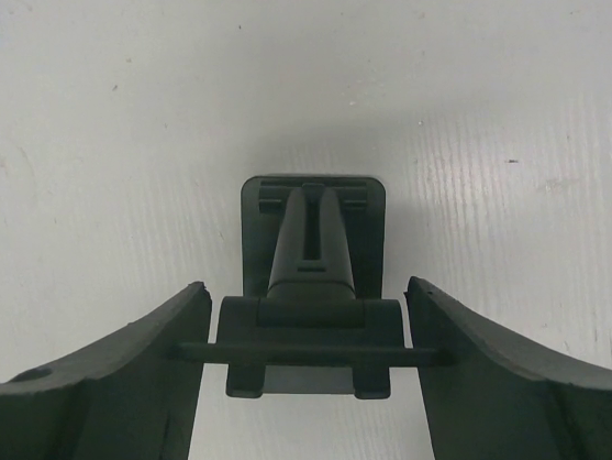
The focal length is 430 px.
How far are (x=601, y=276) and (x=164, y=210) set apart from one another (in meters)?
0.228

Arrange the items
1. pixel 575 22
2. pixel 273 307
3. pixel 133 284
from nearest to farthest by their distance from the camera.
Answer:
pixel 273 307 < pixel 575 22 < pixel 133 284

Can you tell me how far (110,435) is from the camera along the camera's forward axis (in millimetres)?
76

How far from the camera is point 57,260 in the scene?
256 millimetres

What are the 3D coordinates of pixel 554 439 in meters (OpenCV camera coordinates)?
(0.035, 0.029, 0.058)

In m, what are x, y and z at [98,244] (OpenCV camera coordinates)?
(-0.121, 0.009, 0.250)

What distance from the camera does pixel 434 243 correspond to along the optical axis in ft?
0.709

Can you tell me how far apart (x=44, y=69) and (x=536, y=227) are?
0.279 m

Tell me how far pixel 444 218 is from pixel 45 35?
0.241 m

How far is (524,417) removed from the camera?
67 mm

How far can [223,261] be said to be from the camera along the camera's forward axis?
9.34 inches

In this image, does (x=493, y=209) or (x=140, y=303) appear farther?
(x=140, y=303)

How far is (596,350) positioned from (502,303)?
51 mm

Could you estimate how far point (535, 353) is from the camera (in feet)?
0.266

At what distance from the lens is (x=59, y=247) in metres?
0.255

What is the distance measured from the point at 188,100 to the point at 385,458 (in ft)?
0.731

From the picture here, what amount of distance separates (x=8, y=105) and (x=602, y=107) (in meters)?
0.317

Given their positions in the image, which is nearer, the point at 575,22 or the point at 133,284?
the point at 575,22

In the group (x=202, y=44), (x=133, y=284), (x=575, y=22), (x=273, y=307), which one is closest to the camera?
(x=273, y=307)

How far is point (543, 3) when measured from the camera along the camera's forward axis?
197 millimetres

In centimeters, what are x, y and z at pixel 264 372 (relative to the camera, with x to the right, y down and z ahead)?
(-1.0, 3.6, 10.7)

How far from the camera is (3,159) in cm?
25.6

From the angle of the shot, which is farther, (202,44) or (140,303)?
(140,303)
